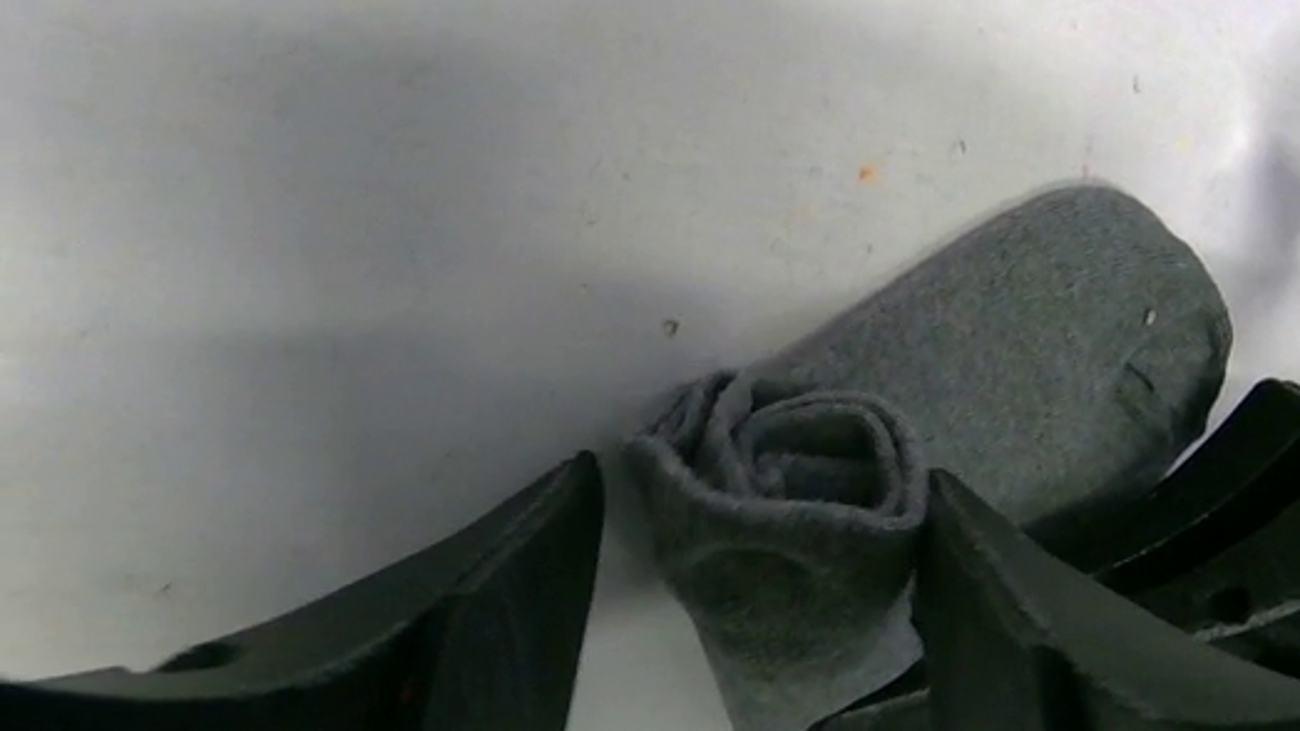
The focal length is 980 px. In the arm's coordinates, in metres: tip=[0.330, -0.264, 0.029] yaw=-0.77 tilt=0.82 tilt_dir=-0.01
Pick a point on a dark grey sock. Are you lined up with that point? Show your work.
Dark grey sock: pixel (1047, 361)
Going straight down, the gripper lands at: (753, 484)
Error right in the image ≈ 0.077 m
Error up in the image ≈ 0.002 m
Image right, in the arm's axes = (cos(yaw), sin(yaw)) = (cos(-0.77), sin(-0.77)) = (0.718, -0.696)
Image up, in the arm's axes = (-sin(yaw), cos(yaw)) = (0.696, 0.718)
Move = error right × image right + error up × image up = 0.077 × (0.718, -0.696) + 0.002 × (0.696, 0.718) = (0.057, -0.052) m
Target = tip + move = (0.330, -0.264) + (0.057, -0.052) = (0.387, -0.316) m
Length of the move = √(0.057² + (-0.052)²) = 0.077 m
Lined up (within 0.02 m)? 0.077 ≥ 0.02, so no
